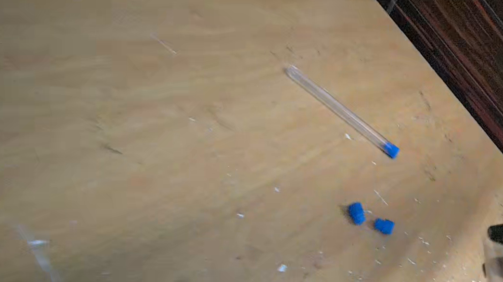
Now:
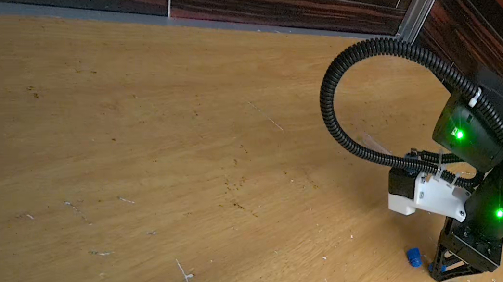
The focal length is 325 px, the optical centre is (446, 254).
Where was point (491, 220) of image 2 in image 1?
moved
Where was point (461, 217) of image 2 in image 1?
moved
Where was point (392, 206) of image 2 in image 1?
moved
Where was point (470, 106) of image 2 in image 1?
moved
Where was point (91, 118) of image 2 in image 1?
out of view
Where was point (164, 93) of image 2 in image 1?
out of view
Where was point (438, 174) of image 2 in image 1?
moved
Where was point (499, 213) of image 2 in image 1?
moved
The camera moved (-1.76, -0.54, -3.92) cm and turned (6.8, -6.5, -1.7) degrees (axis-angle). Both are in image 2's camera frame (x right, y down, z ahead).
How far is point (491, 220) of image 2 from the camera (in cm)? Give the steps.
Match in image 1: it moved, so can't triangulate
Depth by eye: about 33.8 cm
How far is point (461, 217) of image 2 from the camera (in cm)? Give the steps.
Match in image 1: it moved, so can't triangulate
Depth by eye: about 35.4 cm
